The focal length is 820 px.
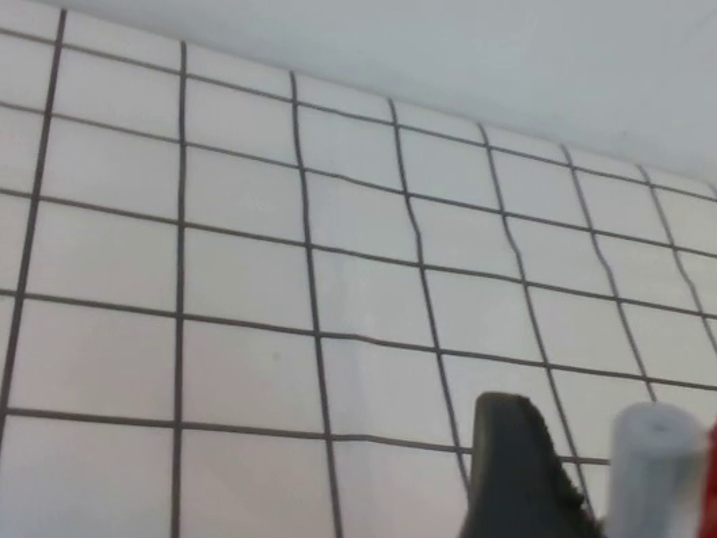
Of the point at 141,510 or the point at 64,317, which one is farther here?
the point at 64,317

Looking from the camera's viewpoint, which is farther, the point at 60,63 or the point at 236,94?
the point at 236,94

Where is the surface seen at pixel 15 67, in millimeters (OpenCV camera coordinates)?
(-135, -79, 326)

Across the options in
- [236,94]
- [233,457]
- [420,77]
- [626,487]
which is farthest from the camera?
[420,77]

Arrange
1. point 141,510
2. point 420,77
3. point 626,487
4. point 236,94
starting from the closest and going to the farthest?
1. point 626,487
2. point 141,510
3. point 236,94
4. point 420,77

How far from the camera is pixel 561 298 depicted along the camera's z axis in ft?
1.19

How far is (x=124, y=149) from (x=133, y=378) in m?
0.10

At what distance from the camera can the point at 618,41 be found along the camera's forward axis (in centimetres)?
39.0

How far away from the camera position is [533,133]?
0.43 metres

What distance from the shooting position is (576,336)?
349mm

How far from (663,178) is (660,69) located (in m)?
0.07

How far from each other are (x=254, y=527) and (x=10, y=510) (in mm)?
67

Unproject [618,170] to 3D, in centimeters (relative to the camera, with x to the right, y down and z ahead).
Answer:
(13.9, -5.3, 44.3)

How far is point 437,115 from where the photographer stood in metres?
0.41

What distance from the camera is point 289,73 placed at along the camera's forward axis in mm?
389

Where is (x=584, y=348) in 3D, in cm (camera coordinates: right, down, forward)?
(9.5, 3.4, 34.7)

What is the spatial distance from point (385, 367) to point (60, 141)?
148 mm

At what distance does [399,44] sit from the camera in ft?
1.25

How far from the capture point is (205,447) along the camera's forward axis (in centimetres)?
25.1

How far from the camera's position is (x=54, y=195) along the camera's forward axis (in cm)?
29.2

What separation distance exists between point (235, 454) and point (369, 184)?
0.15 meters

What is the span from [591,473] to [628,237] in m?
0.15

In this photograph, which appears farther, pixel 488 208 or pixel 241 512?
pixel 488 208
